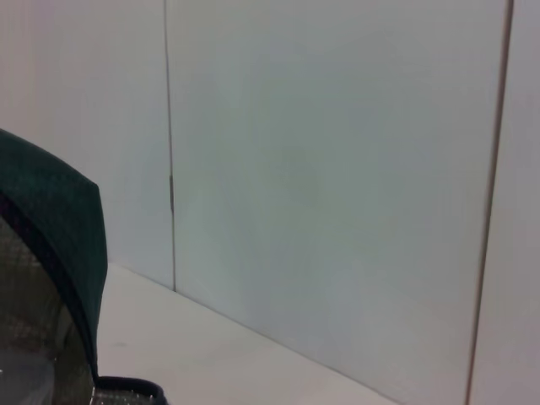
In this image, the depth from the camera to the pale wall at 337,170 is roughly 0.41 m.
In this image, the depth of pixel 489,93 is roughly 0.32 m.
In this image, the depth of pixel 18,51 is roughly 0.80 m.
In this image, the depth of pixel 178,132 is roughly 0.55 m.
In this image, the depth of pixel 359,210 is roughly 0.40 m.
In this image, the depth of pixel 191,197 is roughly 0.56 m.
